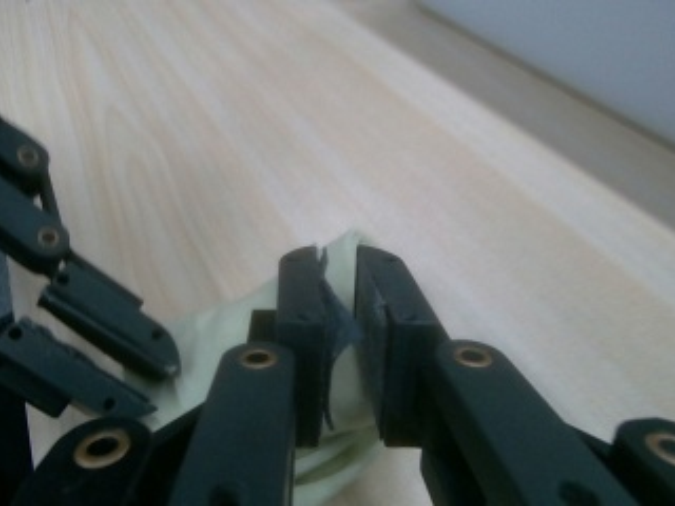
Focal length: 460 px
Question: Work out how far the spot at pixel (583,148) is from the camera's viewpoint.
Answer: roughly 7.4 inches

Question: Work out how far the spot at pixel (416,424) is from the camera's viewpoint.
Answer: roughly 2.9 inches

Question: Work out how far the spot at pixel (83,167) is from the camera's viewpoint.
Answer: roughly 8.4 inches

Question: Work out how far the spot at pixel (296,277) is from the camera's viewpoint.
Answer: roughly 3.3 inches

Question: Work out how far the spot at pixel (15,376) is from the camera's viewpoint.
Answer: roughly 4.0 inches

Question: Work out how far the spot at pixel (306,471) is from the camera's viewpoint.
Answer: roughly 3.9 inches

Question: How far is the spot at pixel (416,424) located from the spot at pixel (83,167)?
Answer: roughly 8.2 inches

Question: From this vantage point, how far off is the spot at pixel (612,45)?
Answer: roughly 6.9 inches

